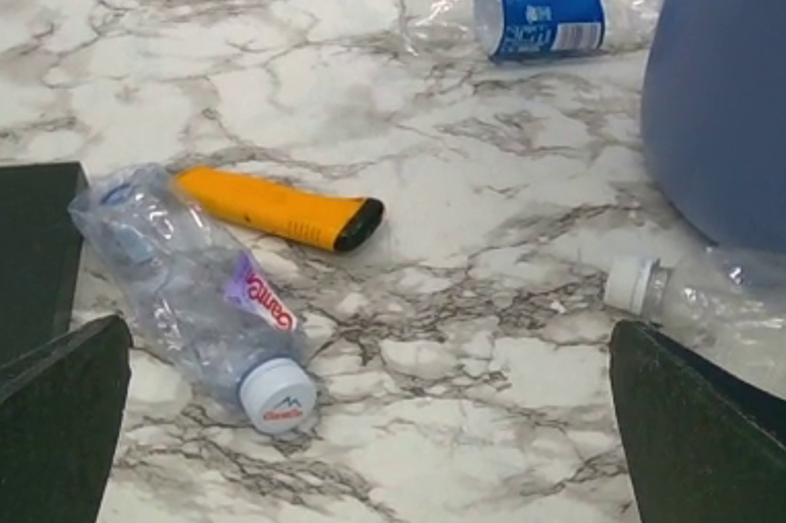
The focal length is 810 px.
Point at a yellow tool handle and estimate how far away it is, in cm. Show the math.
Location: (319, 221)
Endpoints: (179, 192), (376, 229)
Size in pixels = sqrt((376 - 179)**2 + (229 - 192)**2) = 200 px
Physical size ~ 11.4 cm
Depth = focal length * physical size / size in pixels = 810 * 11.4 / 200 = 46.2 cm
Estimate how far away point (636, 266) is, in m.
0.422
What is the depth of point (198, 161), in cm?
50.1
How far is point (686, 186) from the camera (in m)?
0.445
